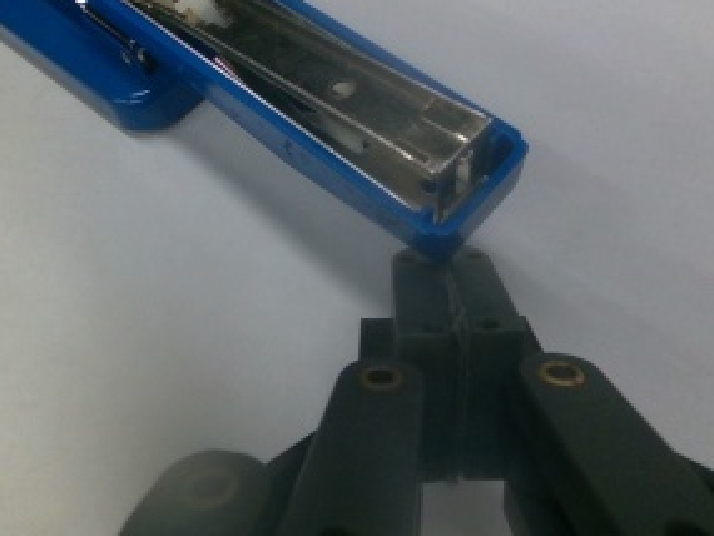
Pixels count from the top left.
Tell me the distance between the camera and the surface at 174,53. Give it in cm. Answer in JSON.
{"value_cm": 10.7}
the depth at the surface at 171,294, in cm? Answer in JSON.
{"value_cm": 12.0}
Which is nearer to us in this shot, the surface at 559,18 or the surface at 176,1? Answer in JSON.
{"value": "surface at 176,1"}
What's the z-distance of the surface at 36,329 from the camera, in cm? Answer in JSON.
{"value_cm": 12.0}
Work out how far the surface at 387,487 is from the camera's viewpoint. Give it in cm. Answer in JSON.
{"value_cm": 5.2}
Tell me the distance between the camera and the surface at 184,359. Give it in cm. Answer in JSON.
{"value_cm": 11.4}
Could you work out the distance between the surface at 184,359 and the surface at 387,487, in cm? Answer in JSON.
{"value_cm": 7.3}
